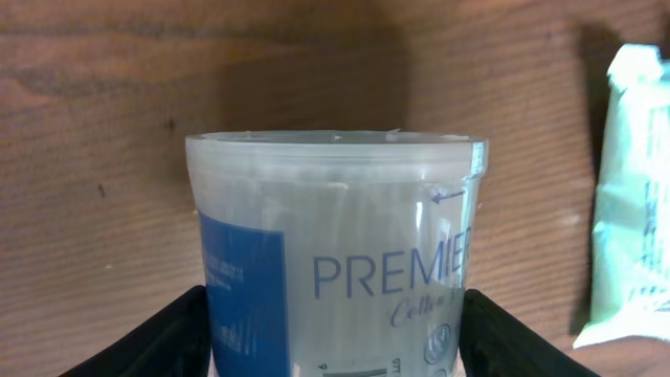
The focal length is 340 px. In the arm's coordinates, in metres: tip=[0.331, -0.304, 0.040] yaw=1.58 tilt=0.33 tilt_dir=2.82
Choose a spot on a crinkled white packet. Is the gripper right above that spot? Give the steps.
Crinkled white packet: pixel (631, 224)
Spot straight below the gripper: (334, 309)
Error right in the image ≈ 0.138 m
Error up in the image ≈ 0.011 m
Image right, in the arm's axes = (cos(yaw), sin(yaw)) = (cos(1.58), sin(1.58)) = (-0.009, 1.000)
Image up, in the arm's axes = (-sin(yaw), cos(yaw)) = (-1.000, -0.009)
Move = error right · image right + error up · image up = 0.138 · (-0.009, 1.000) + 0.011 · (-1.000, -0.009) = (-0.012, 0.138) m
Goal = tip + move = (0.331, -0.304) + (-0.012, 0.138) = (0.319, -0.166) m
Distance to move = √((-0.012)² + 0.138²) = 0.139 m
Lined up (within 0.02 m)? 0.139 ≥ 0.02, so no
